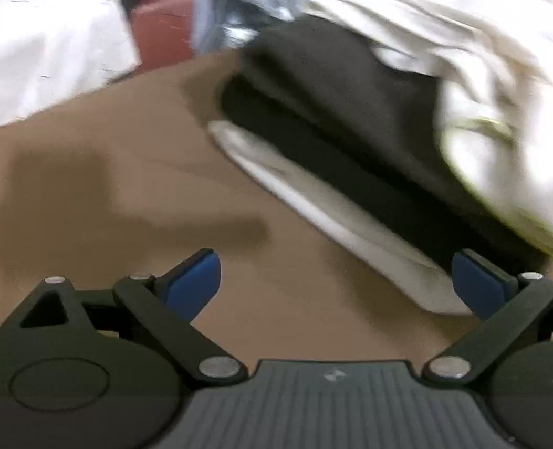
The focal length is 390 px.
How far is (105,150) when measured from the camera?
342mm

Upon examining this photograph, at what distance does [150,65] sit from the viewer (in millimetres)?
529

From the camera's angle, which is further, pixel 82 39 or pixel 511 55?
pixel 82 39

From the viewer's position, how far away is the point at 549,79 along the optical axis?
19.3 cm

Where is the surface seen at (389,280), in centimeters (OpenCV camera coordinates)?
(8.8, 4.6, 30.2)

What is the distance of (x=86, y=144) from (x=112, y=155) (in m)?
0.034

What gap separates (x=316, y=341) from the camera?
0.856 ft

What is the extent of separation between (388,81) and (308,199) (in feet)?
0.386

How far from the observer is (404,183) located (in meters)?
0.253

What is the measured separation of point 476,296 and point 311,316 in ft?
0.555

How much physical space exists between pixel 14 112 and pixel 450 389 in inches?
20.01

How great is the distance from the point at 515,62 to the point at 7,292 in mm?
391

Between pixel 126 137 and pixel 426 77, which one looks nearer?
pixel 426 77

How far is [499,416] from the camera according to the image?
49mm

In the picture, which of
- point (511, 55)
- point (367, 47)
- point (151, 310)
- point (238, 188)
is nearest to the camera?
point (151, 310)

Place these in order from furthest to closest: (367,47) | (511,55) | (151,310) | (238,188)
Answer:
(238,188), (367,47), (511,55), (151,310)

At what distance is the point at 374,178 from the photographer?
270 mm

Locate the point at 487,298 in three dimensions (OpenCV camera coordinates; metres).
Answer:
(0.063, 0.024, 0.106)

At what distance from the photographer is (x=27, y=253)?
26.1 cm

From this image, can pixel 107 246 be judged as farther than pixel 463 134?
Yes

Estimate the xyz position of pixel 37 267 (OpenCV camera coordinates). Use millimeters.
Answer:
(-180, 37, 256)

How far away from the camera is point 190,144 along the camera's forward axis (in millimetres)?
365

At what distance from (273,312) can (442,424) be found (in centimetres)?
22.5
